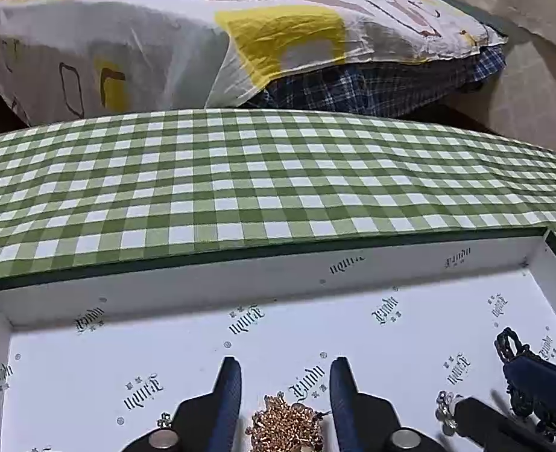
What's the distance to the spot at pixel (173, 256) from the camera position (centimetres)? That's 15 centimetres.
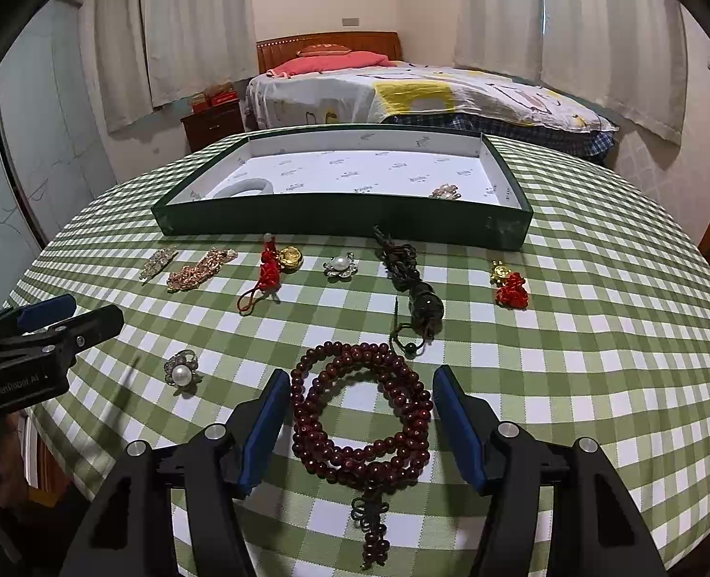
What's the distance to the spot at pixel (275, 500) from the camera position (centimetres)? That's 9 centimetres.
